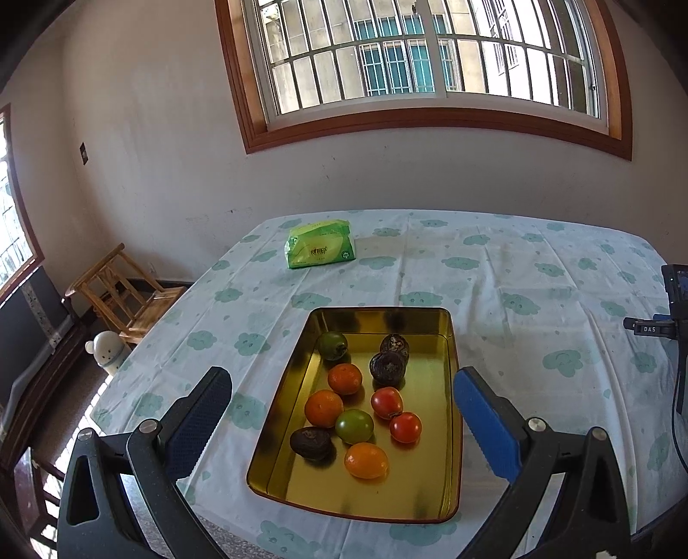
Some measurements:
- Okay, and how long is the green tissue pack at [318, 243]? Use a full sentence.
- A ruler laid along the green tissue pack at [318, 243] would read about 13.5 centimetres.
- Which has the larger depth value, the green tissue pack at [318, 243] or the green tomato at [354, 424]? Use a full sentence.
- When the green tissue pack at [318, 243] and the green tomato at [354, 424] are compared by camera distance, the farther is the green tissue pack.
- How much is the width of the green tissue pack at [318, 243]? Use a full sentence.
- The real-world width of the green tissue pack at [318, 243] is close to 8.2 centimetres.
